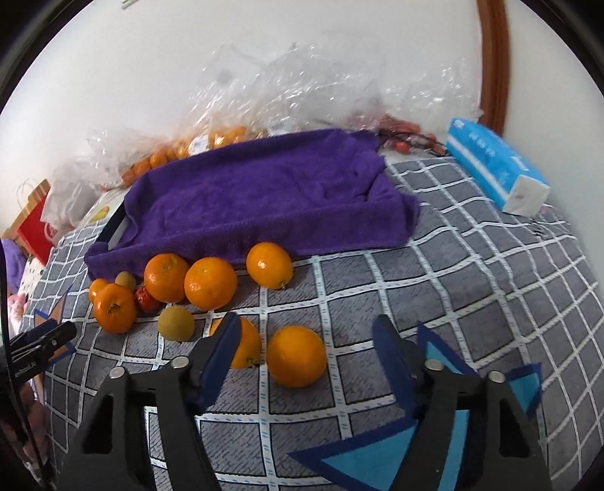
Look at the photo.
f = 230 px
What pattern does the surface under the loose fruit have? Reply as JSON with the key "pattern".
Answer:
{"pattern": "checked"}
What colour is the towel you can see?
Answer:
The towel is purple.
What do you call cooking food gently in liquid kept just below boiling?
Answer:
Simmering
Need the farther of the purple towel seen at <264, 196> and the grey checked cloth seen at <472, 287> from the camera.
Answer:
the purple towel
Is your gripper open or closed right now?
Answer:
It is open.
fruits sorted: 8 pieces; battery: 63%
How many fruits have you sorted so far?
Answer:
I have sorted 8 pieces of fruit so far.
